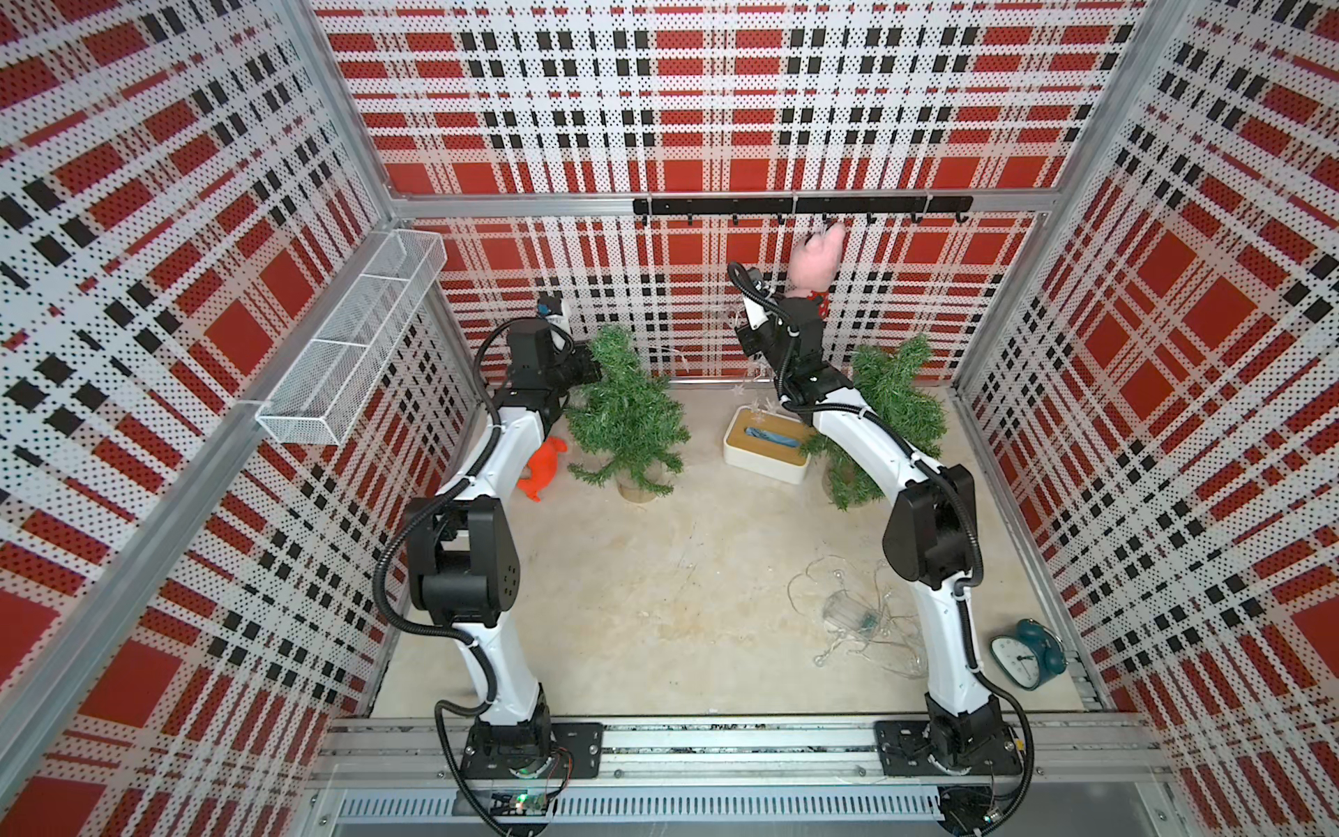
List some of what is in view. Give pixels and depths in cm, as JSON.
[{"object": "teal alarm clock", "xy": [1029, 655], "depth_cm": 77.0}]
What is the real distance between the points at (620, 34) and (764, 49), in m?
0.21
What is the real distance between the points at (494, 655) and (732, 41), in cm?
88.1
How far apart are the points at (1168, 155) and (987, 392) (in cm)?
54.7
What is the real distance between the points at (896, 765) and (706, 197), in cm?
96.6
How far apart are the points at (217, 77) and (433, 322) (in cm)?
51.3
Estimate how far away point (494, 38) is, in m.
0.74
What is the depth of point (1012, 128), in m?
0.84
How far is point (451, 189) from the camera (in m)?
0.91
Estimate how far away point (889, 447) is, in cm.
62.0
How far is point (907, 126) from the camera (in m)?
0.83
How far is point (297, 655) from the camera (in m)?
0.71
